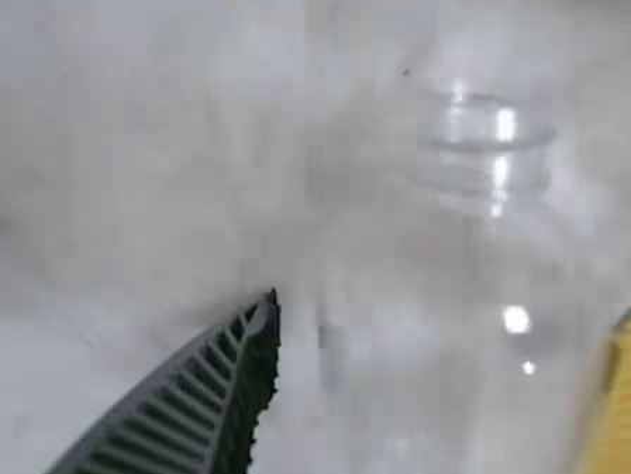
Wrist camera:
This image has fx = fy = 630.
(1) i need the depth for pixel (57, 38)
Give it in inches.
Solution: Approx. 4.1 inches
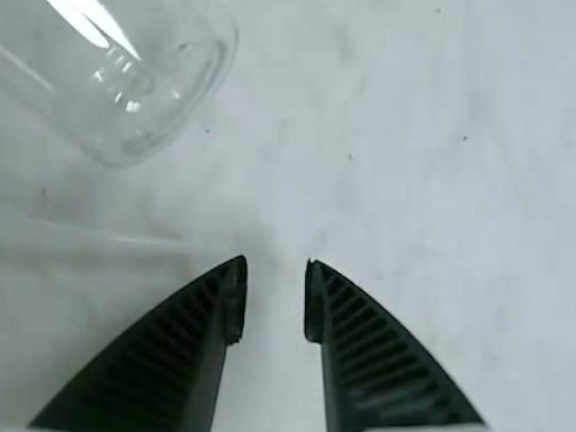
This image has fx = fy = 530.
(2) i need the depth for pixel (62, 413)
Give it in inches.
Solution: Approx. 3.4 inches
